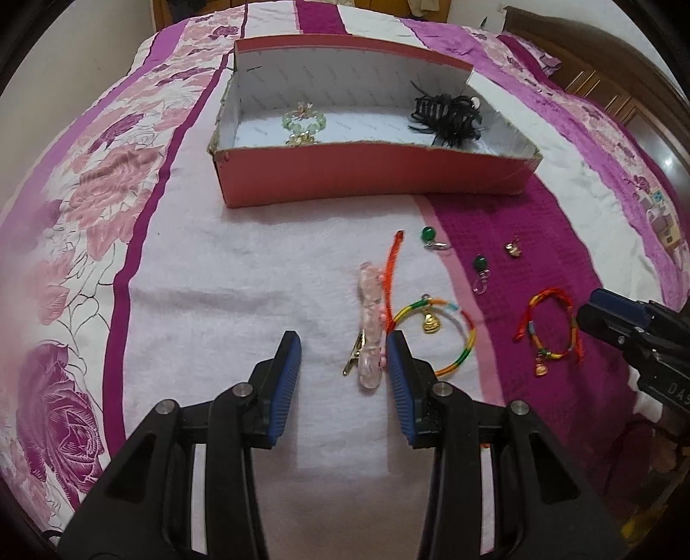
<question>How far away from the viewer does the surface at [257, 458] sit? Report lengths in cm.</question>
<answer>It's 9.3 centimetres away.</answer>
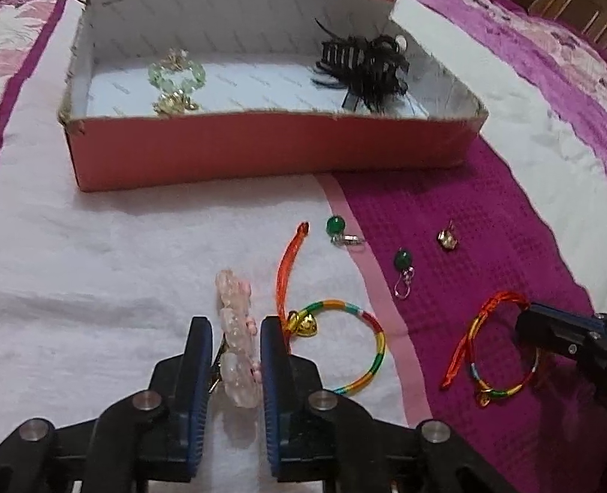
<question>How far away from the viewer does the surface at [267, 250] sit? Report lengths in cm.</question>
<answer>It's 17.1 centimetres away.</answer>
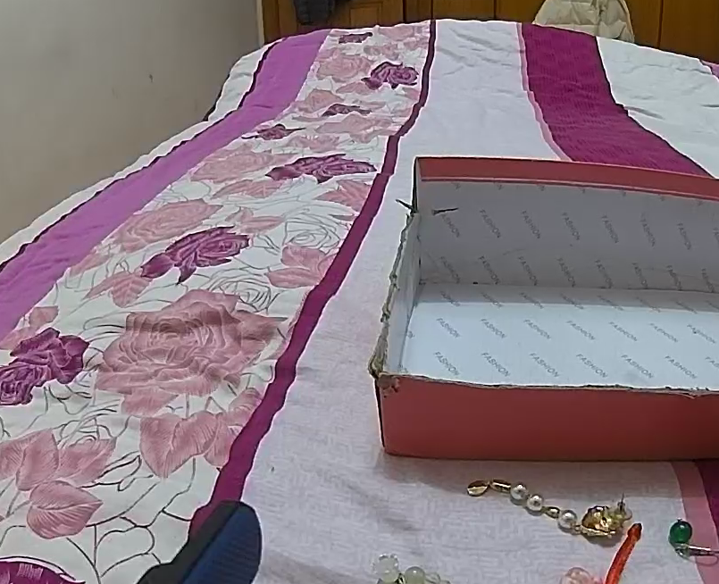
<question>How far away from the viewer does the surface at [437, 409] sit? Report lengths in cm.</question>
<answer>It's 21.4 centimetres away.</answer>
